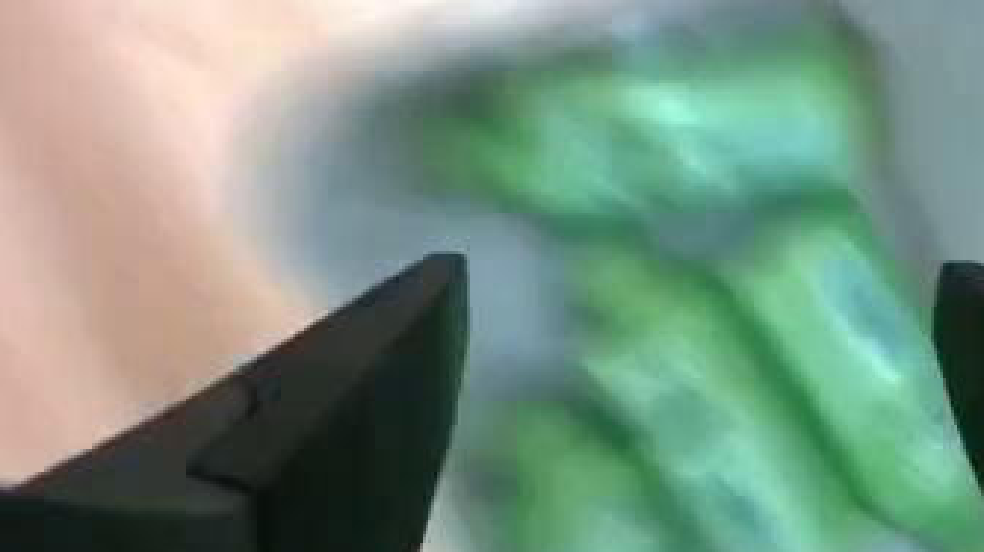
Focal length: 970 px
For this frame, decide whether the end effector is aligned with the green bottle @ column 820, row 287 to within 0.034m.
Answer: no
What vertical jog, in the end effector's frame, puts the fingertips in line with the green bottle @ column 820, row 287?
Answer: You'd move 5.1cm down.
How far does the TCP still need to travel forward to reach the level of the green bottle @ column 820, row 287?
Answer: That'd be 9.4cm.
